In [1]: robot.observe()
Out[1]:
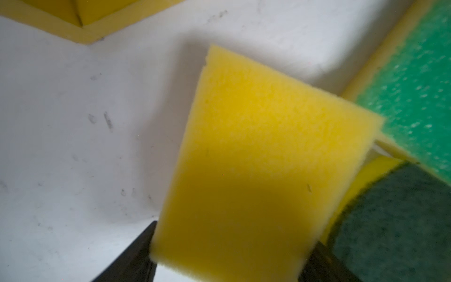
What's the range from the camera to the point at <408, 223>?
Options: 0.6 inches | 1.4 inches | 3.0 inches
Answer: 3.0 inches
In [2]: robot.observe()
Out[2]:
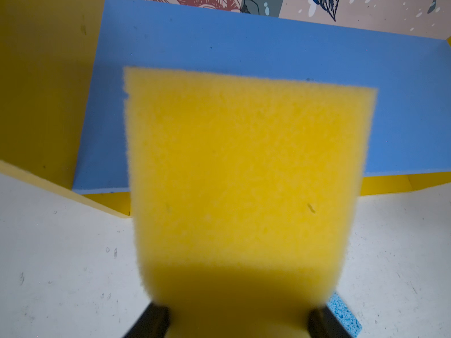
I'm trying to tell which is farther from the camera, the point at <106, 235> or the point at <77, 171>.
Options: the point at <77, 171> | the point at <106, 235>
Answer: the point at <106, 235>
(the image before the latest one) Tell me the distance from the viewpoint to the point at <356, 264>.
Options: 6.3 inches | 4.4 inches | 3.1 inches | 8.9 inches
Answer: 3.1 inches
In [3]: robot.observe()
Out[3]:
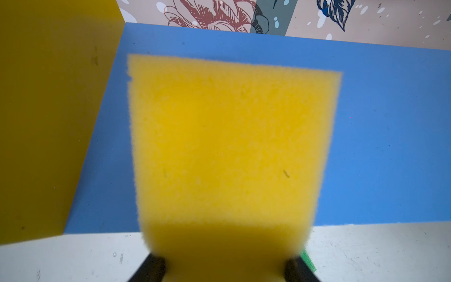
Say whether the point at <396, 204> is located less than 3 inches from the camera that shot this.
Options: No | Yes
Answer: No
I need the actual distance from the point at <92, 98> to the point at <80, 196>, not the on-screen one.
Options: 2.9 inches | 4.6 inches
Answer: 2.9 inches
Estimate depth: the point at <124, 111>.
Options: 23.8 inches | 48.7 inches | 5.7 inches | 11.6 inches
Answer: 5.7 inches
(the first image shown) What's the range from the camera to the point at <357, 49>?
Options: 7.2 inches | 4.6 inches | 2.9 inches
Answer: 2.9 inches
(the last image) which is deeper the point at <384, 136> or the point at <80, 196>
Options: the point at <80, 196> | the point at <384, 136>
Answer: the point at <384, 136>
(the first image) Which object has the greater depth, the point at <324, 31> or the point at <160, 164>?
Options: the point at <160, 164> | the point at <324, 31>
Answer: the point at <160, 164>
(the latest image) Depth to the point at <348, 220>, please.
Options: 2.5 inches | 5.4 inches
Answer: 5.4 inches
